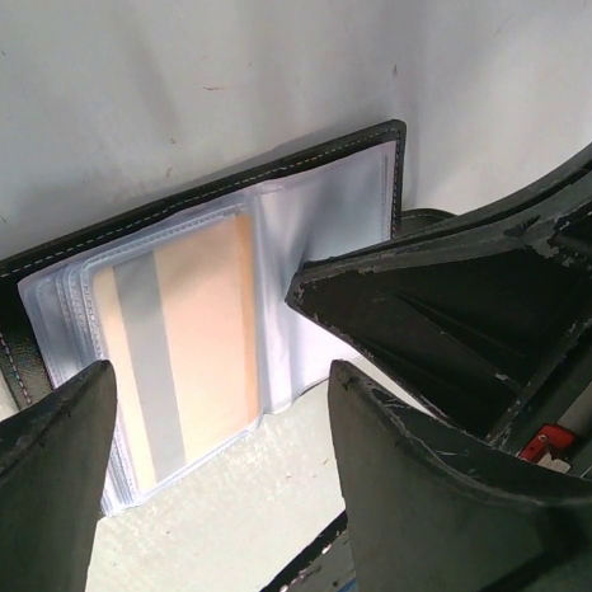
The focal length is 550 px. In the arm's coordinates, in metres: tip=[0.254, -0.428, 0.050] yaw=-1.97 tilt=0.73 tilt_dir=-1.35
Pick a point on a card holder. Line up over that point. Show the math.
Card holder: pixel (150, 292)
Going straight down, the gripper lands at: (159, 324)
Gap right in the picture ≈ -0.002 m
Gap up in the picture ≈ 0.011 m
Picture right, in the arm's axes = (cos(yaw), sin(yaw)) = (cos(-1.97), sin(-1.97)) = (-0.389, -0.921)
Picture up, in the arm's axes = (-sin(yaw), cos(yaw)) = (0.921, -0.389)
Move = gap right × picture right + gap up × picture up = -0.002 × (-0.389, -0.921) + 0.011 × (0.921, -0.389) = (0.011, -0.002) m
Target = tip + move = (0.254, -0.428) + (0.011, -0.002) = (0.265, -0.430) m
Length of the move = √(0.011² + (-0.002)²) = 0.011 m
Lined up already (within 0.02 m)? 0.011 < 0.02, so yes
